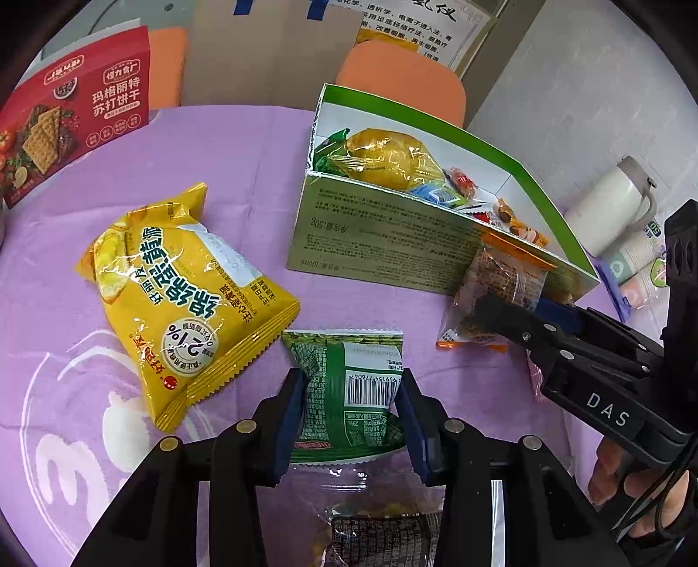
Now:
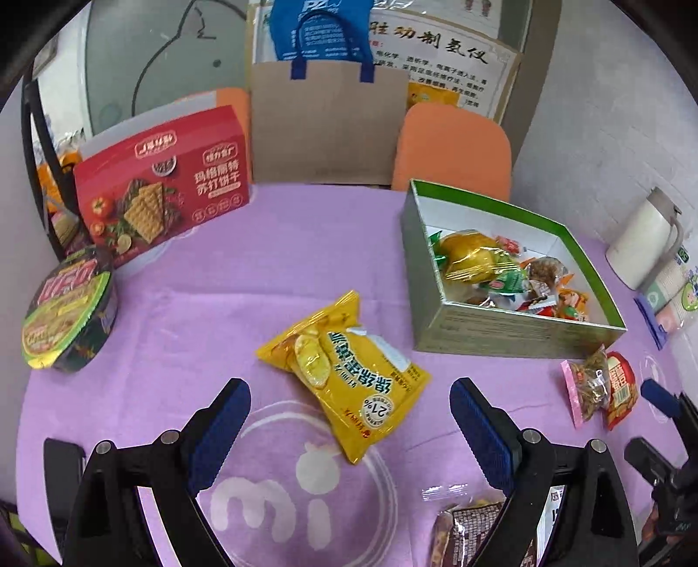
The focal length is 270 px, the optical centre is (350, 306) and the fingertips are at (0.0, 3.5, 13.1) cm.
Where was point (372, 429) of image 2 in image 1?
[179, 376]
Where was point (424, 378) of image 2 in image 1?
[284, 303]
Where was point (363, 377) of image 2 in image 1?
[174, 290]
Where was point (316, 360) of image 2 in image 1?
[114, 261]
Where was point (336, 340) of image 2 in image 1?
[148, 236]
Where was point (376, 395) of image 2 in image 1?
[190, 319]
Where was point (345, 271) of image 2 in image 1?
[222, 179]
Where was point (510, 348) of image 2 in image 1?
[437, 277]
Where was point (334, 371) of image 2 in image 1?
[134, 278]
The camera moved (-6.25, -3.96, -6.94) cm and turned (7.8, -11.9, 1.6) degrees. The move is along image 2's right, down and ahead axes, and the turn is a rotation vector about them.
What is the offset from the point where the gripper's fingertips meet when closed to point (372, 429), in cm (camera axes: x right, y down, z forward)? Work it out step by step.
Same point in image 1: (179, 376)
Lens distortion: too large to triangulate
Estimated depth ≈ 16.5 cm
Right of the camera ≈ 1.4 cm
Down from the camera ≈ 8.1 cm
From the fingertips = (right, down, depth) - fingertips = (1.4, 8.1, 16.5) - (0.0, 3.5, 13.1) = (1.4, 4.6, 3.4) cm
Between the fingers? no
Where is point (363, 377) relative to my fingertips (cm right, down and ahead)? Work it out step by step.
Same point in image 1: (174, 290)
Lens distortion: too large to triangulate
Estimated depth ≈ 18.0 cm
Right of the camera ≈ 0.9 cm
Down from the camera ≈ 4.9 cm
From the fingertips = (right, down, depth) - fingertips = (0.9, 4.9, 18.0) - (0.0, 3.5, 13.1) = (0.9, 1.4, 4.9) cm
Between the fingers? no
